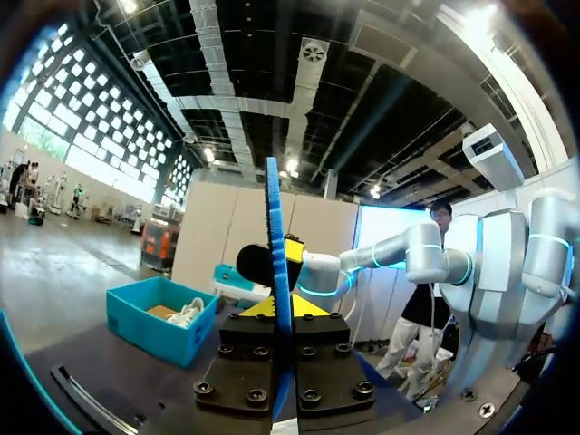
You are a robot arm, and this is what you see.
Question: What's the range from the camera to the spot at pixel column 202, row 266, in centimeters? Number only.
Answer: 241.4

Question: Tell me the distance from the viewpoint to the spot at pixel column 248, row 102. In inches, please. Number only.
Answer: 175.6

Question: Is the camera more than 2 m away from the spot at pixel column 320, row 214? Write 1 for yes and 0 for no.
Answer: 1

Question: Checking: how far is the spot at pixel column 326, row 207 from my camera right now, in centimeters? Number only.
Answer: 238.9

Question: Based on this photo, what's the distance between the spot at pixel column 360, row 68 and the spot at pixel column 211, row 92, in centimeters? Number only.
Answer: 403.1

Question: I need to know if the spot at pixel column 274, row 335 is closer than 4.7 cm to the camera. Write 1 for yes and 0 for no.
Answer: 0

